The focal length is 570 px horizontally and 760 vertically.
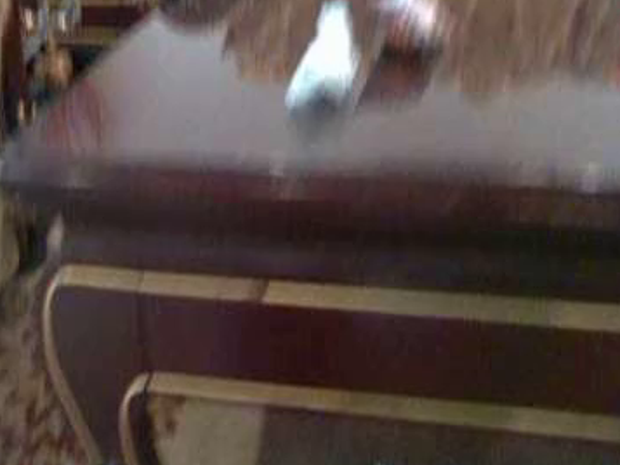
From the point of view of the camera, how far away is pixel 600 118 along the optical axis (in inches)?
21.28

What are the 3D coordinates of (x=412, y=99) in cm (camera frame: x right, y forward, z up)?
(9.4, 56.8, 9.4)

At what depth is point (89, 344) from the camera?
21.63 inches

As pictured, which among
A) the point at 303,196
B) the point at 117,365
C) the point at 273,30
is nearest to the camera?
the point at 303,196

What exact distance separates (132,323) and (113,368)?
5.0 cm

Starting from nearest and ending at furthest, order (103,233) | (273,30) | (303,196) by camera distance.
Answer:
1. (303,196)
2. (103,233)
3. (273,30)

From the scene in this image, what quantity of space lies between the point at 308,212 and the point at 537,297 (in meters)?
0.207

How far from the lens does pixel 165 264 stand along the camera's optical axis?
513mm

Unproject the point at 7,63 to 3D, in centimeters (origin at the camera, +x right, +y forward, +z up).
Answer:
(-63.2, 111.8, 26.8)

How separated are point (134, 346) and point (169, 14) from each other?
0.473m

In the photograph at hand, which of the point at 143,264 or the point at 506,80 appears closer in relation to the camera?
the point at 143,264

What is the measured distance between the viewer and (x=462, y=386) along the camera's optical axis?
1.780 feet

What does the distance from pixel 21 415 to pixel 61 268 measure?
0.573 metres

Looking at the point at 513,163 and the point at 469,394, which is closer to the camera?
the point at 513,163

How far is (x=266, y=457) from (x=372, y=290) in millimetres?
493

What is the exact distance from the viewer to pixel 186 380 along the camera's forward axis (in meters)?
0.557

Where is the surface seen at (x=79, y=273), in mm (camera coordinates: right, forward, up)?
(-227, 527, -29)

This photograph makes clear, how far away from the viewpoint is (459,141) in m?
0.499

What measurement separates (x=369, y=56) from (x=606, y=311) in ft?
1.025

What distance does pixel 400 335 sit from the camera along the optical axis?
1.739 feet

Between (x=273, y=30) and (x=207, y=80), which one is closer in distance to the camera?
(x=207, y=80)

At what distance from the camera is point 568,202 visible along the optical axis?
1.481 ft

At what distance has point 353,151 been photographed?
47.9 centimetres
